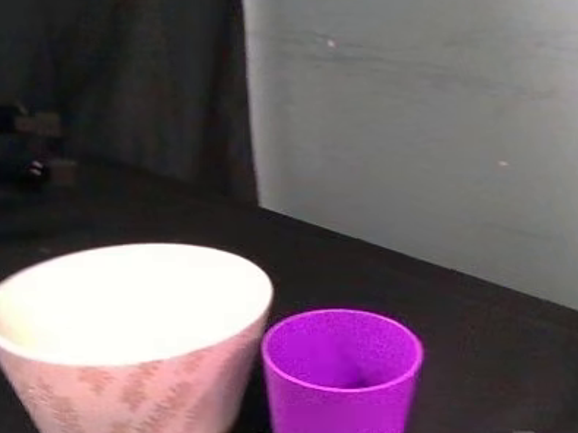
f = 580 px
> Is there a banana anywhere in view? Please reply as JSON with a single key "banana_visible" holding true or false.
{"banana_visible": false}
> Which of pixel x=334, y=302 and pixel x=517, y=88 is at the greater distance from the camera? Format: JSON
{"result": "pixel x=517, y=88"}
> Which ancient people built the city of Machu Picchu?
Machu Picchu was built by the Inca.
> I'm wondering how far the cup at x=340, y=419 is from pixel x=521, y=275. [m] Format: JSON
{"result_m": 0.639}
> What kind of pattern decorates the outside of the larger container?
Tan leaf-like shapes on pink
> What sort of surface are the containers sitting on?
They are sitting on a plain black surface.
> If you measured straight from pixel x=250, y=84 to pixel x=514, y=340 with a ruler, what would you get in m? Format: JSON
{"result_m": 0.788}
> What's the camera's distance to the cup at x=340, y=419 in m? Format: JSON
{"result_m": 0.209}
